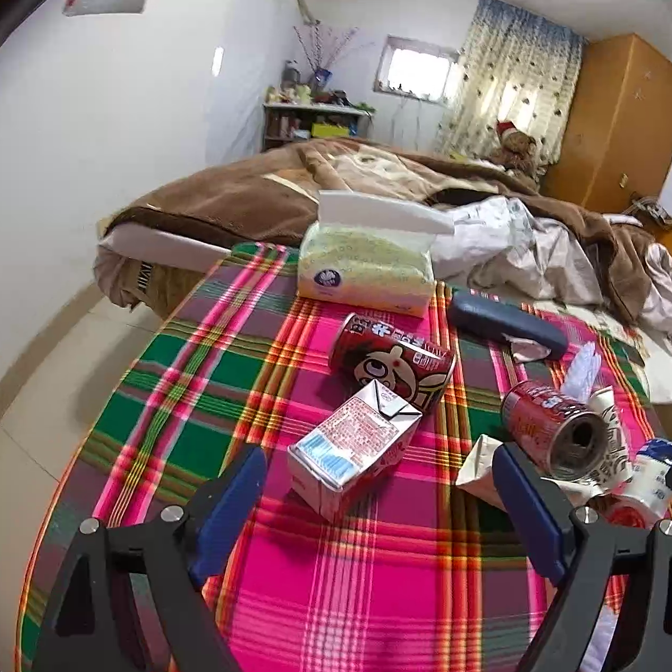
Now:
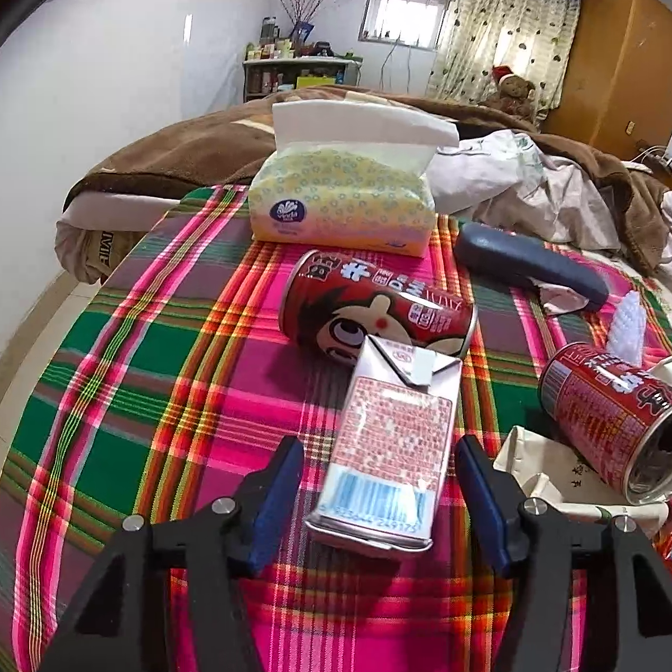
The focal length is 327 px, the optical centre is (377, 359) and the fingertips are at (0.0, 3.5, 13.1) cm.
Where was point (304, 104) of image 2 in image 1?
[342, 194]
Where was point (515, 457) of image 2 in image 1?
[481, 454]
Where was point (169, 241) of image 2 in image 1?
[227, 287]
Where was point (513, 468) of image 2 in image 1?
[479, 461]
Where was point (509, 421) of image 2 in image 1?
[478, 432]
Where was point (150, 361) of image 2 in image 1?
[226, 378]
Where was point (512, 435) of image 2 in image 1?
[479, 441]
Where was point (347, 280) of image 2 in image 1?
[375, 335]
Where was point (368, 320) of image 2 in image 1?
[388, 361]
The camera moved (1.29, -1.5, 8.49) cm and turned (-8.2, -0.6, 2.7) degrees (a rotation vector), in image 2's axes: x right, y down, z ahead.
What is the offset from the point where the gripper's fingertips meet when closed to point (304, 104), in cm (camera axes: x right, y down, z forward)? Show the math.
Same point in image 1: (342, 194)
Lens distortion: too large to triangulate
Depth by eye ≈ 17.2 cm
Right of the camera ≈ -5.1 cm
Down from the camera ≈ -17.8 cm
From the fingertips = (right, down, depth) − fingertips = (-5.1, -17.8, 17.2) − (0.0, 3.5, 13.1) = (-5.1, -21.3, 4.1) cm
If I closed now, would that point be between the fingertips? no
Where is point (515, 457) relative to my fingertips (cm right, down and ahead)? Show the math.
Same point in image 1: (481, 454)
Lens distortion: noticeable, but triangulation still works here
Corrected for the turn = (481, 454) rotated by (8.2, 0.6, -2.7) degrees = (485, 400)
Disparity in y = 400 − 457 = -57 px
Pixels from centre = 400 − 359 = 41 px
Depth = (focal length × move down − pixels from centre × move ahead) ÷ disparity = (327 × (-1.5) − 41 × 8.49) ÷ (-57) = (-490.5 − 348.09) ÷ (-57) = -838.59 ÷ (-57) = 14.7 cm
Right of the camera ≈ 6.9 cm
Down from the camera ≈ 4.8 cm
From the fingertips = (right, down, depth) − fingertips = (6.9, 4.8, 14.7) − (0.0, 3.5, 13.1) = (6.9, 1.3, 1.6) cm
If I closed now, would that point be between the fingertips? no
